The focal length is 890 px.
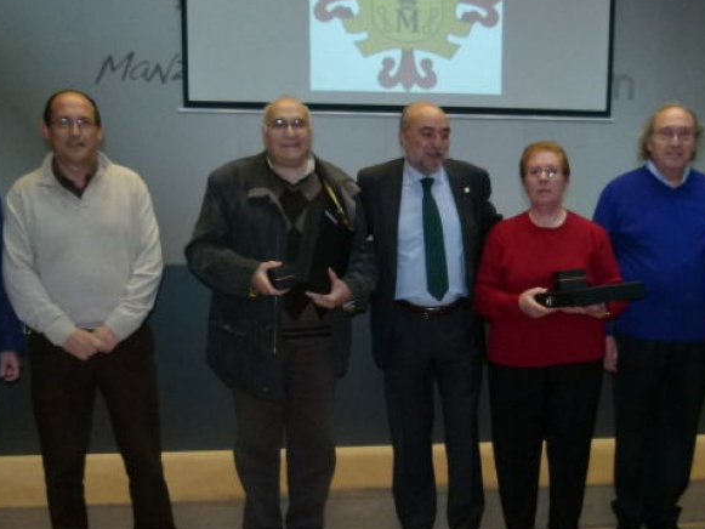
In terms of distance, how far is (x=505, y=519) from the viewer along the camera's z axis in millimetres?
3147

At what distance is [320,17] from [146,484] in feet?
7.28

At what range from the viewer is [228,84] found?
4146 millimetres

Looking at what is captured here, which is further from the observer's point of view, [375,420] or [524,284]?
[375,420]

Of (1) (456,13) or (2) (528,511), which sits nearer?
(2) (528,511)

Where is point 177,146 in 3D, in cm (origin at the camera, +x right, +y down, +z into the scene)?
(-79, -54, 418)

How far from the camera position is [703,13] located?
4.31 m

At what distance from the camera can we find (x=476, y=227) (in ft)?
10.2

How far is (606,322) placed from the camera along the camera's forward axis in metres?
3.06

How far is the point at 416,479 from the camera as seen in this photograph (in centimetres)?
317

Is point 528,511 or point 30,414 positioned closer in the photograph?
point 528,511

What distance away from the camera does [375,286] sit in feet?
10.2

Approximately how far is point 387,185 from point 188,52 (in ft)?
4.87

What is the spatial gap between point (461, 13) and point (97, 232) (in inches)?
82.7

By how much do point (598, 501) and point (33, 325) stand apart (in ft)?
7.23

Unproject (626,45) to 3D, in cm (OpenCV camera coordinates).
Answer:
(135, -108, 429)

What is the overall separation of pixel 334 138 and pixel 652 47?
1.63 meters

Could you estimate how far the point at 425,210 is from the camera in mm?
3071

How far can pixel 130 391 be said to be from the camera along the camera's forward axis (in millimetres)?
3028

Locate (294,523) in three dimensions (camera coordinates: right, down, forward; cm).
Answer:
(-21, 93, 322)

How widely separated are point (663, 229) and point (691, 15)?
70.3 inches
